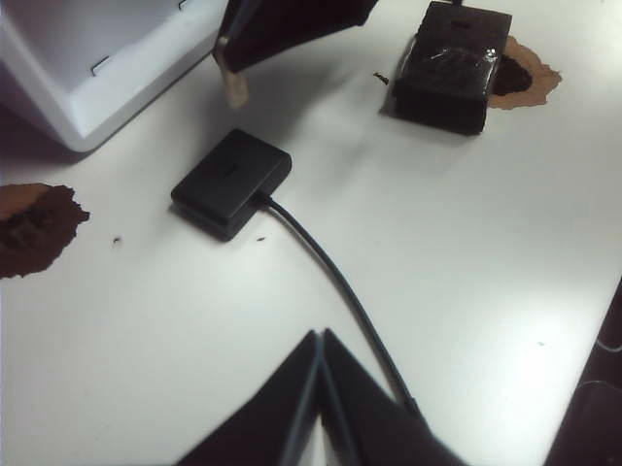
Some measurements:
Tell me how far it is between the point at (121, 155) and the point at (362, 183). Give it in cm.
19.2 cm
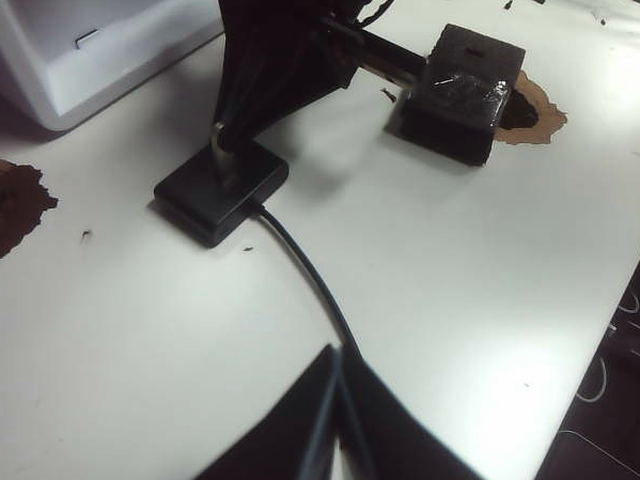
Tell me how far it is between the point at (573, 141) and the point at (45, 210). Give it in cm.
38.2 cm
